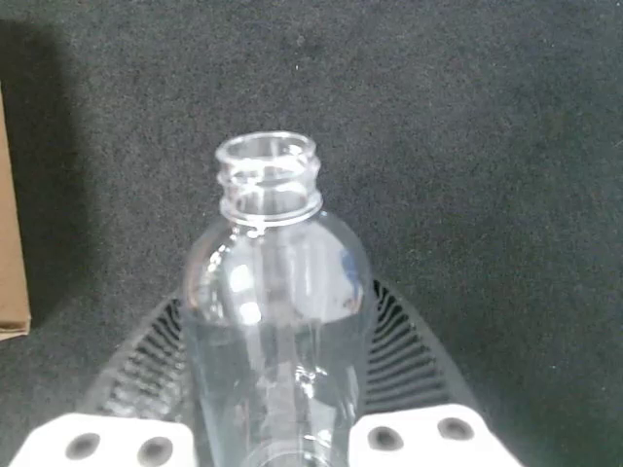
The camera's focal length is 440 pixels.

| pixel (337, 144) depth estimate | 7.6 inches |
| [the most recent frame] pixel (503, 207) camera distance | 7.3 inches |
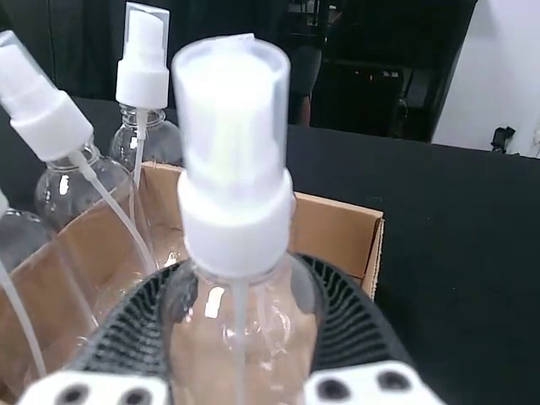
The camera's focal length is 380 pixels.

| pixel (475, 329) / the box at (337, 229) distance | 3.8 inches |
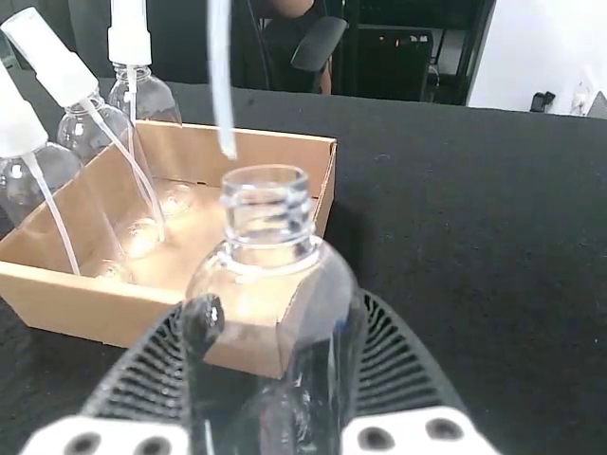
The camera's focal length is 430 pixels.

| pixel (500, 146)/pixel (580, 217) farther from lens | pixel (500, 146) |
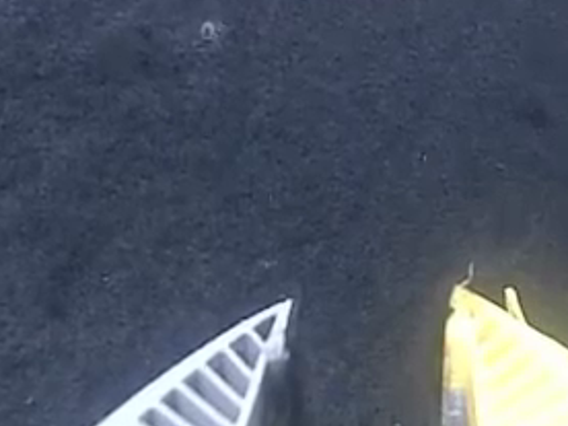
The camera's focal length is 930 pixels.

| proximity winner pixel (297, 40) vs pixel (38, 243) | pixel (38, 243) |
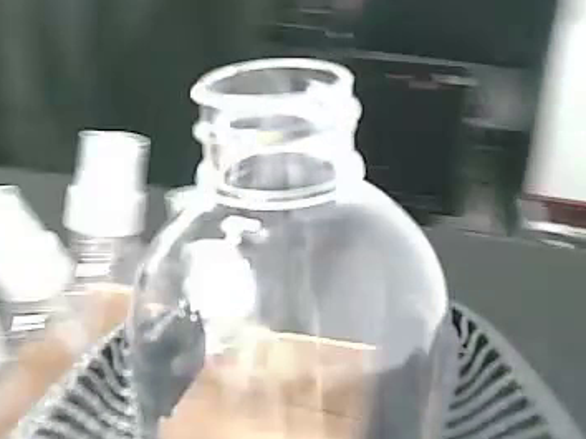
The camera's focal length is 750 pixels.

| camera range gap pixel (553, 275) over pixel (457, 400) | 14.8 inches |
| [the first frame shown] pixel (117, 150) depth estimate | 7.7 inches |
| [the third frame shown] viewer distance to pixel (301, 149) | 14.1 inches |
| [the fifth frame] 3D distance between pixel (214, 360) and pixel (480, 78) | 69.1 inches |
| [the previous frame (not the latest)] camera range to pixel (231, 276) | 9.7 inches |
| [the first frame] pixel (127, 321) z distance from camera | 7.1 inches |
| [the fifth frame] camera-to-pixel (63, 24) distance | 29.0 inches |
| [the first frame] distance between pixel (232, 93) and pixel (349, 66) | 2.2 inches |
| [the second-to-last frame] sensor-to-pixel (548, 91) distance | 12.2 inches |
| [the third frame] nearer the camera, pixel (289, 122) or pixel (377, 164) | pixel (377, 164) |
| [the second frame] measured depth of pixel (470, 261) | 10.3 inches |
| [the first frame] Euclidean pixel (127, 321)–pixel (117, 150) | 2.9 inches |
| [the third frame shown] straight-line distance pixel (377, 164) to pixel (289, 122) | 4.9 inches |
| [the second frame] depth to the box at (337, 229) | 9.9 inches |
